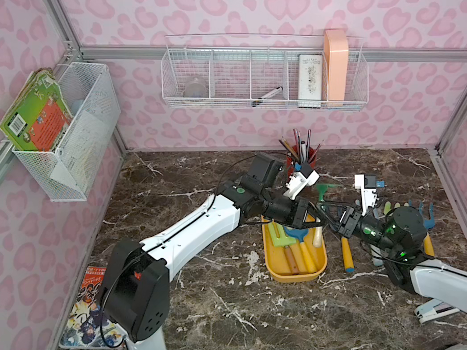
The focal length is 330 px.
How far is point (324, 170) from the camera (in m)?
1.164
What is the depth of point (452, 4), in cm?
89.3
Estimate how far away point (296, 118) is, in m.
1.179
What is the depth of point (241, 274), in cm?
92.5
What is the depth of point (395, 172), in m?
1.161
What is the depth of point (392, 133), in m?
1.230
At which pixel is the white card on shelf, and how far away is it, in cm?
(311, 67), 93.7 cm
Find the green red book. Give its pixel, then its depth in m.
(38, 118), 0.734 m
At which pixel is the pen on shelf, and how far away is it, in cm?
(278, 90), 100.7 cm
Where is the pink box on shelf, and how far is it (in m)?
(335, 39), 0.836 m
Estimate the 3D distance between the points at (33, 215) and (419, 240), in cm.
87.7
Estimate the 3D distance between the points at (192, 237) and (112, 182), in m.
0.814
